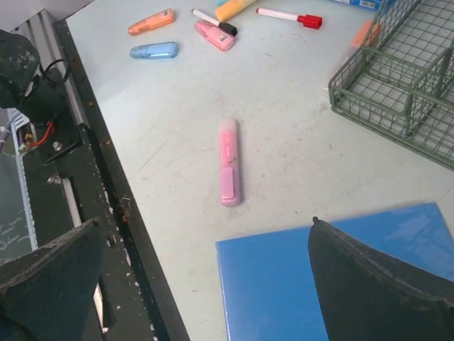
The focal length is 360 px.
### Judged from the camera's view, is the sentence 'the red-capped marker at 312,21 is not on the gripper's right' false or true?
false

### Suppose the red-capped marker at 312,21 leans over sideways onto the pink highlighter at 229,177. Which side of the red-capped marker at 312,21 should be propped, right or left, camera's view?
left

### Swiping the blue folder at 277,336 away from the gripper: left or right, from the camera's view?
right

